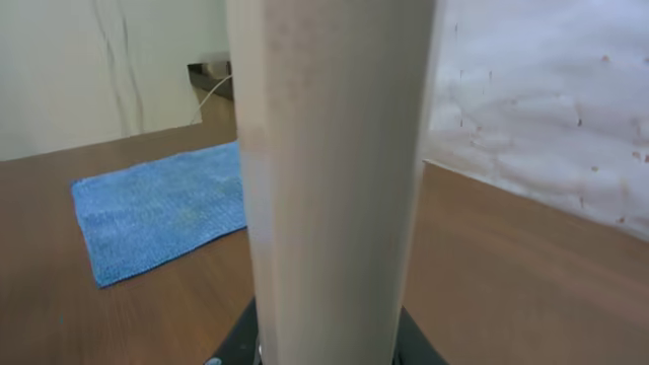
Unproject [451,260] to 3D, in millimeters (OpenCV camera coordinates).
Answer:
(135, 78, 344)

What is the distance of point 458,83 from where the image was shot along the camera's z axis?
19.38 inches

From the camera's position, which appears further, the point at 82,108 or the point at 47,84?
the point at 82,108

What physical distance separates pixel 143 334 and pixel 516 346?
0.975 ft

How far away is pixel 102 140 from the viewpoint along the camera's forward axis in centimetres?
136.2

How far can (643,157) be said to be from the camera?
1.149 ft

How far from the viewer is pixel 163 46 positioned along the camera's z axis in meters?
1.38

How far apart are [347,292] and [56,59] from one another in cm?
155.1

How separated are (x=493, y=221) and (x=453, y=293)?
14.5cm

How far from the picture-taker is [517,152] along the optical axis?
17.67 inches

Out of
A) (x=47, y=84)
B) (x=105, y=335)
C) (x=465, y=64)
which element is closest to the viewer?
(x=105, y=335)

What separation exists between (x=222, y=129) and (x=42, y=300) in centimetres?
52.8

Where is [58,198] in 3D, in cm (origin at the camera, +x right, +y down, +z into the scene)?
(-39.7, 2.1, 49.7)

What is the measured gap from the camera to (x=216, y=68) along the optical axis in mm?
1365

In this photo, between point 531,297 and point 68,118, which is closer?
point 531,297

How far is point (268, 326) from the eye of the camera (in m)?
0.07

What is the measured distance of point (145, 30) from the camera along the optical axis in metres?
1.32
